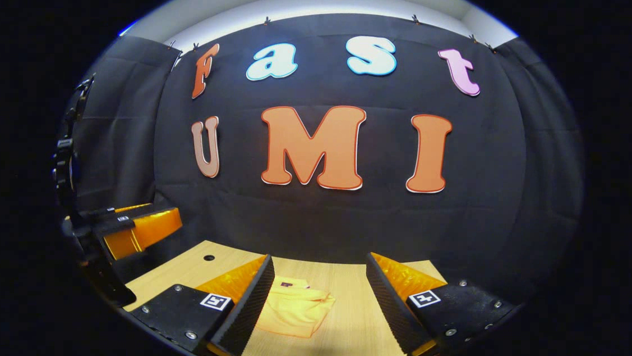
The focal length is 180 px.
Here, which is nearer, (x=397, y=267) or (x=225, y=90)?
(x=397, y=267)

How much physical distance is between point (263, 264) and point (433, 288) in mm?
126

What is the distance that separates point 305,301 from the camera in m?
0.424

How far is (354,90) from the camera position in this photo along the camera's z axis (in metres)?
0.545

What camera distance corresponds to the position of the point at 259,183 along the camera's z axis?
2.150 feet

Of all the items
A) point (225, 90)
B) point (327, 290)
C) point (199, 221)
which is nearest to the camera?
point (327, 290)

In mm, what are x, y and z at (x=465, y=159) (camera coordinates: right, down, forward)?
(565, -81, 505)

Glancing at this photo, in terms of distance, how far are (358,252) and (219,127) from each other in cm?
81.5

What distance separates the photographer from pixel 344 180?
58.9 cm

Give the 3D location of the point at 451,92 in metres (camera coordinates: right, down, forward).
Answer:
(0.532, -0.380, 0.483)

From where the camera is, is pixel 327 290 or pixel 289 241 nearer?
pixel 327 290

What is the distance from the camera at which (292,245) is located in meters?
0.687

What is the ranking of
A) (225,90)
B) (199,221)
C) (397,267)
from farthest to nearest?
(199,221), (225,90), (397,267)

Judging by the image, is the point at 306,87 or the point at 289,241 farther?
the point at 289,241

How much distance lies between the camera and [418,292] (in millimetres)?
74

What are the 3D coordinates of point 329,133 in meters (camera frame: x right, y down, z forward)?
(0.044, -0.162, 0.569)

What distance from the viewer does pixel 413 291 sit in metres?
0.076

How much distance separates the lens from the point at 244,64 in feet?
1.968

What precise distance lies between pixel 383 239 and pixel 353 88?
2.077 feet

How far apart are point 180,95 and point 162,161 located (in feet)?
1.395

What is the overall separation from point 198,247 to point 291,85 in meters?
0.921

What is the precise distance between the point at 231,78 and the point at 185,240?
0.931m

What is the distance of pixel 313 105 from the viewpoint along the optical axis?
0.574m
